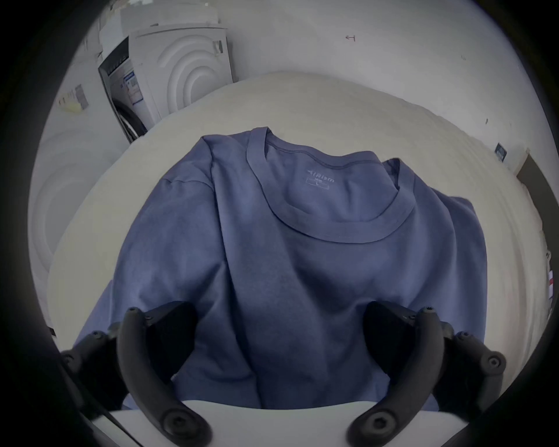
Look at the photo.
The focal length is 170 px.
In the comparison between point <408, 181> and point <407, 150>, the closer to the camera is point <408, 181>.
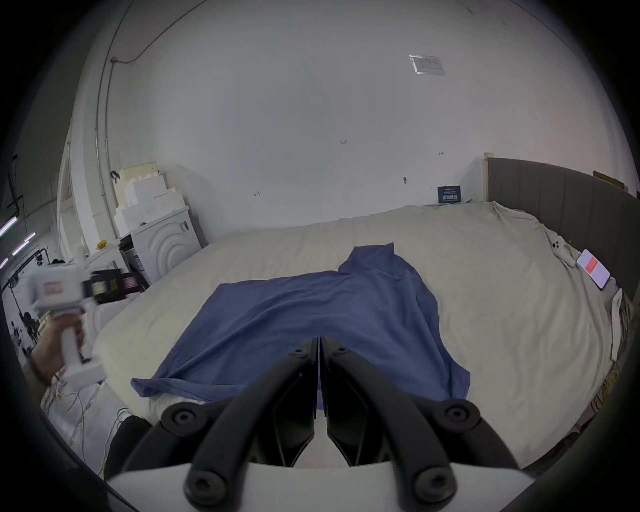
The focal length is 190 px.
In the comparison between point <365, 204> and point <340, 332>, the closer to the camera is point <340, 332>.
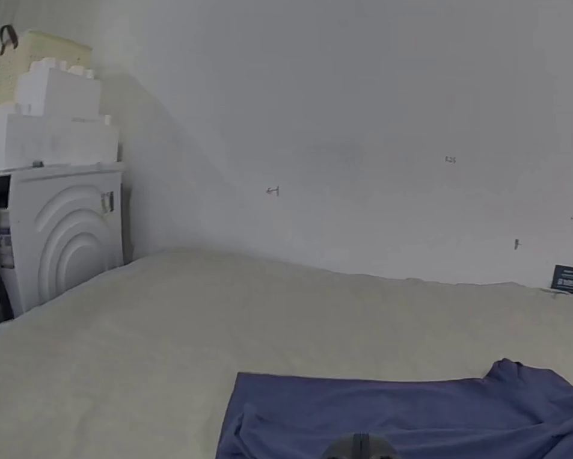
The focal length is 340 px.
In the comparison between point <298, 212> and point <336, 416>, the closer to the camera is point <336, 416>.
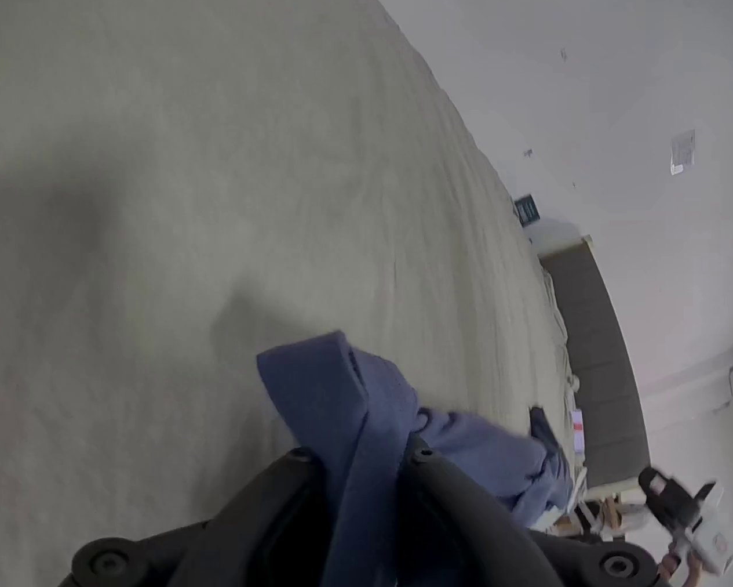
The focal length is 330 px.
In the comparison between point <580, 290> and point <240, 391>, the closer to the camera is point <240, 391>.
